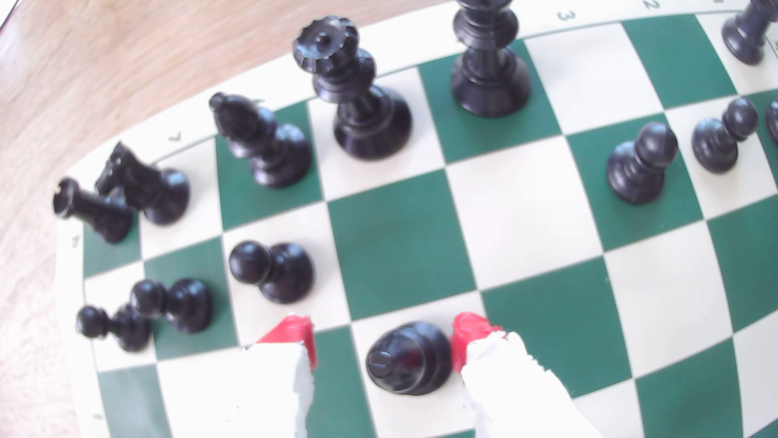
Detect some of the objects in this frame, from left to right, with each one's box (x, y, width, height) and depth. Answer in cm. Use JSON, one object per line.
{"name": "black chess pawn", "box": [53, 177, 80, 66], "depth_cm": 15.4}
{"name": "green and white chessboard", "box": [57, 0, 721, 438], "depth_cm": 12.6}
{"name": "black chess pawn", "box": [76, 304, 75, 48], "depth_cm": 14.5}
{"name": "black chess pawn", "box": [95, 142, 95, 83], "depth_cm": 15.1}
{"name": "black chess pawn", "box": [130, 278, 83, 55], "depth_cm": 14.1}
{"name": "black chess pawn", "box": [209, 92, 103, 96], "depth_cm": 14.6}
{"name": "black chess pawn", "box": [229, 241, 85, 63], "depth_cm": 13.8}
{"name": "black chess pawn", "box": [293, 15, 119, 145], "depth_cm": 14.1}
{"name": "black chess pawn", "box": [365, 322, 87, 73], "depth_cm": 10.5}
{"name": "black chess pawn", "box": [451, 0, 80, 117], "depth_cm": 13.6}
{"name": "black chess pawn", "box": [606, 122, 72, 82], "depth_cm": 12.5}
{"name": "black chess pawn", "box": [692, 98, 67, 76], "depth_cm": 12.4}
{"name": "black chess pawn", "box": [722, 0, 56, 65], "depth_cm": 12.6}

